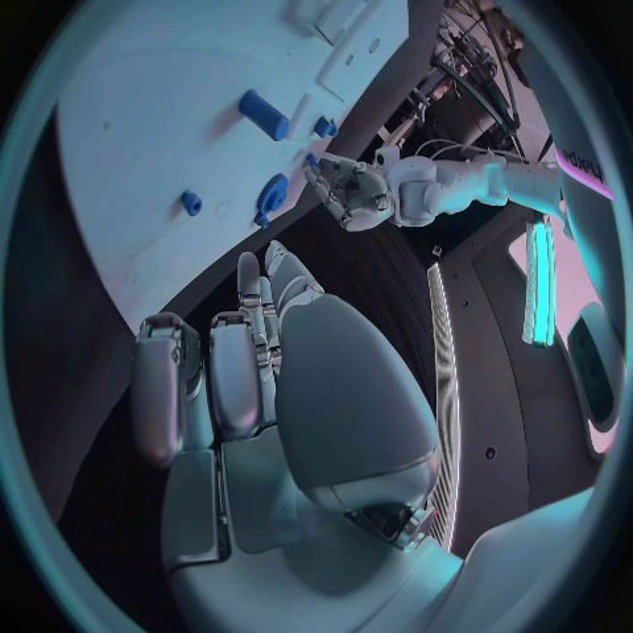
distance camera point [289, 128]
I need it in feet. ~0.6 ft
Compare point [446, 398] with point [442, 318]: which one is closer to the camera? point [446, 398]
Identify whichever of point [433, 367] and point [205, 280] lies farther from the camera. point [433, 367]
